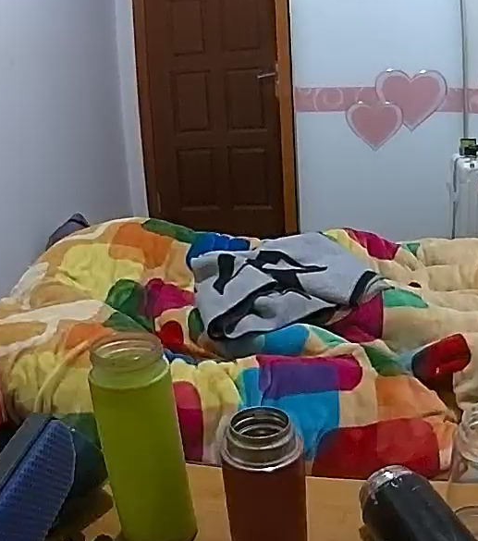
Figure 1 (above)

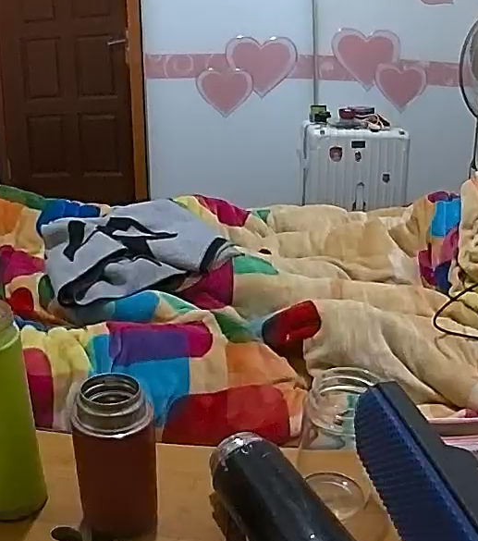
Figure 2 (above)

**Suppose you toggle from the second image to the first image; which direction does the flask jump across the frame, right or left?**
right

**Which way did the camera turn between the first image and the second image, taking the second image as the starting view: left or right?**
left

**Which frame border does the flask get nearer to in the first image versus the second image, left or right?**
right

